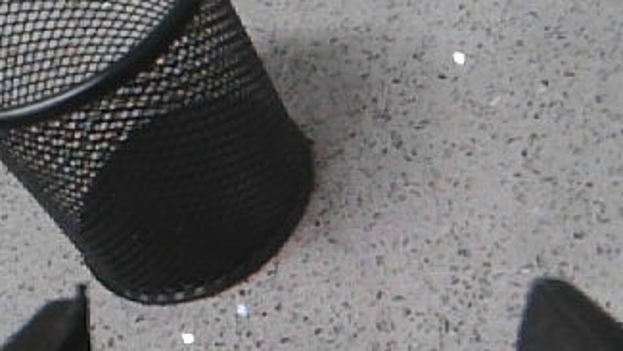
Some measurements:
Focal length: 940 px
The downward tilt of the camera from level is 49°.
